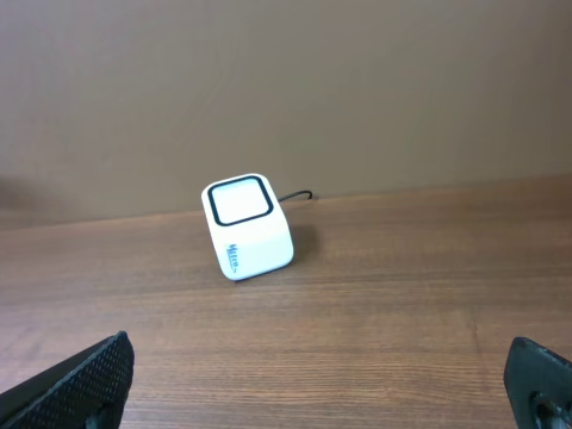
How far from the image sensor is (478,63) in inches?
19.52

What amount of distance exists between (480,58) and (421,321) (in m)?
0.365

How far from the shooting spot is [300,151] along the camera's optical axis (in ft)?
1.982

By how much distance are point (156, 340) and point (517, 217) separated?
44.5 cm

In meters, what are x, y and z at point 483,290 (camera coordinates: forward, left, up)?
(0.363, -0.193, -0.074)

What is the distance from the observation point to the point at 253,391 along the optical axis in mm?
317

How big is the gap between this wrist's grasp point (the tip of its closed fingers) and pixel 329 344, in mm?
264

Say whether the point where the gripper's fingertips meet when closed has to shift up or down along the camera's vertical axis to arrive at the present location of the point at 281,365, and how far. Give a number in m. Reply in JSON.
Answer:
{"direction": "down", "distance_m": 0.096}

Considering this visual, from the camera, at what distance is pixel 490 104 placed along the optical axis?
51.5cm

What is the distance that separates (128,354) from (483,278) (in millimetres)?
371

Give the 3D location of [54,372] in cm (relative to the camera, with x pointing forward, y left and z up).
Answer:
(7.5, 4.3, -2.9)

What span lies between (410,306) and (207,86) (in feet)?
1.398

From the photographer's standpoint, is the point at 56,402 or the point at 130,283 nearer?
the point at 56,402

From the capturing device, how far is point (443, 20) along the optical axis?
481mm

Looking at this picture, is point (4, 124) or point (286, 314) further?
point (4, 124)

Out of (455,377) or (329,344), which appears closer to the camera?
(455,377)

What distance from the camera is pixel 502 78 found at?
49.7 cm

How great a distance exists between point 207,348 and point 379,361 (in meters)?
0.163

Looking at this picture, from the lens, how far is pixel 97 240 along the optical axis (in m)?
0.658

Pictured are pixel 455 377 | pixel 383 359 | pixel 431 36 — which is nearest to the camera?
pixel 455 377

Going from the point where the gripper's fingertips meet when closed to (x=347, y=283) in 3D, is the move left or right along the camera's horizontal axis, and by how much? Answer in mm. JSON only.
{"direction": "right", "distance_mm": 60}

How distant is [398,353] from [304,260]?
0.186 m

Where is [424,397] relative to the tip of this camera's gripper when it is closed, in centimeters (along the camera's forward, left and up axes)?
(18.3, -9.5, -10.1)

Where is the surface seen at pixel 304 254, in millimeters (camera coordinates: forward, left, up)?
(490, -24, -51)

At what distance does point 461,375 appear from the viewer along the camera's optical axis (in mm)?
285

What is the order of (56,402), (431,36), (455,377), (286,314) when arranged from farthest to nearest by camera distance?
(431,36)
(286,314)
(455,377)
(56,402)

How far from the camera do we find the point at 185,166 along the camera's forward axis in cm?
65.5
